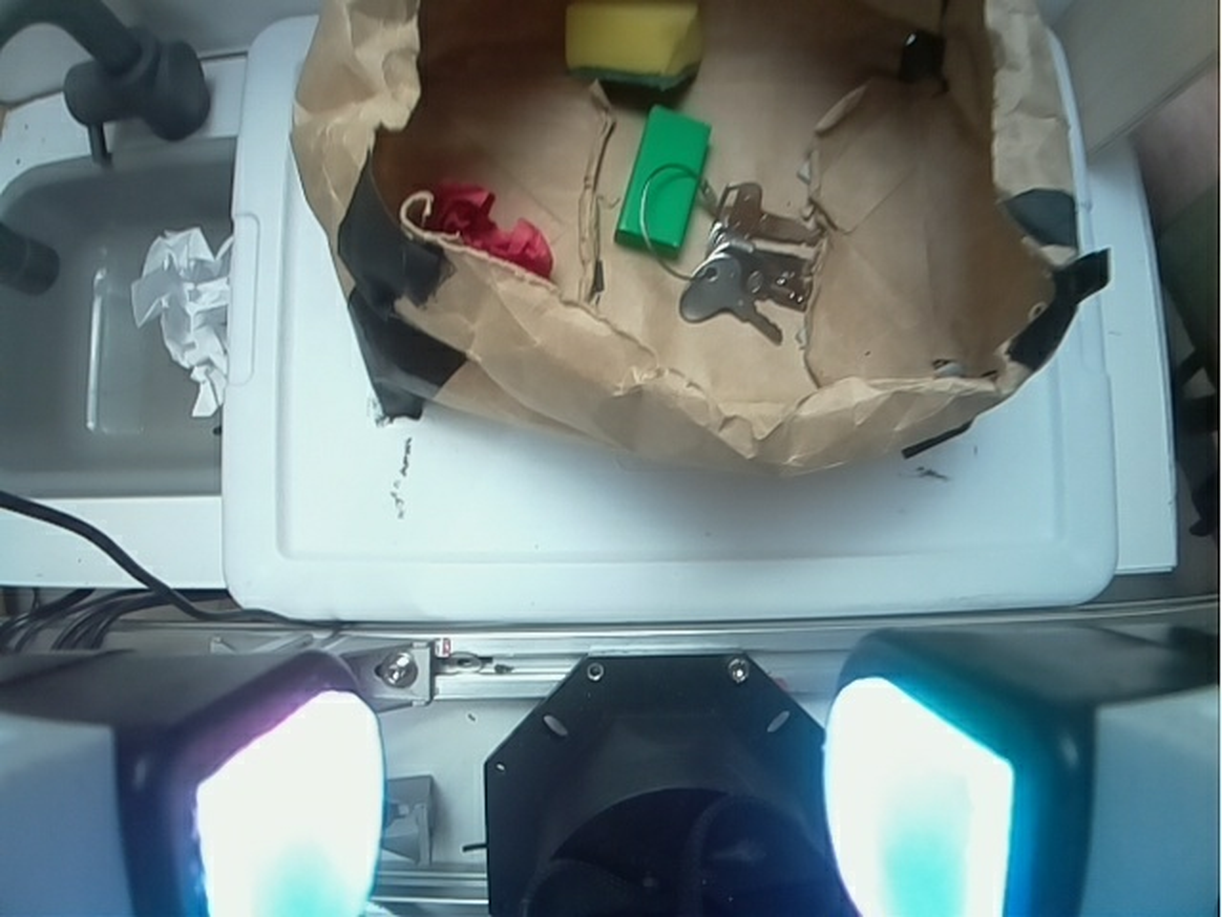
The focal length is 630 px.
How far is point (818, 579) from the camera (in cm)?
27.8
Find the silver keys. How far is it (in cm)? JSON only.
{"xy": [736, 268], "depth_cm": 28.5}
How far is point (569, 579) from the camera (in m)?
0.282
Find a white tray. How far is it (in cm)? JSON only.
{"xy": [573, 516], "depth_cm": 28.4}
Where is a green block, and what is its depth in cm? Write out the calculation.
Position in the image: (663, 180)
Opposite edges: (633, 173), (697, 190)
Size in the image = √((697 − 633)² + (190 − 173)²) = 66 px
Real size ≈ 3.0 cm
Distance from the camera = focal length × real size / size in the image = 630 × 3.0 / 66 = 28.6 cm
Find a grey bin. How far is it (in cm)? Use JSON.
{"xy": [113, 327], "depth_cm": 33.5}
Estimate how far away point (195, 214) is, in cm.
32.4
